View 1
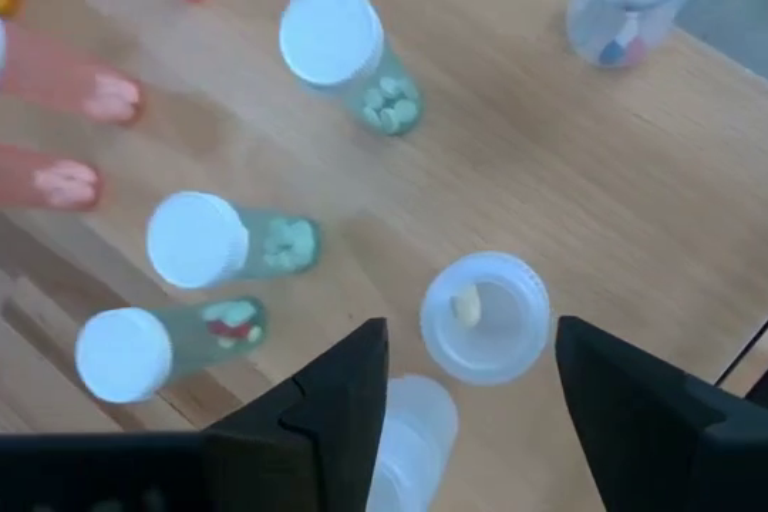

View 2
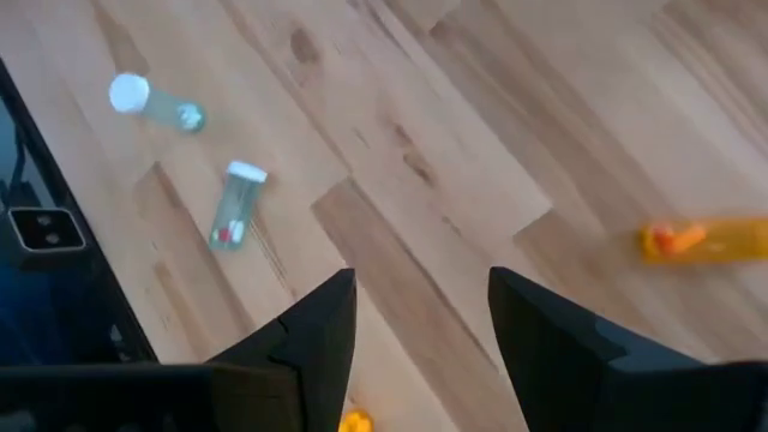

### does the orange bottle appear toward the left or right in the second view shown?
Right.

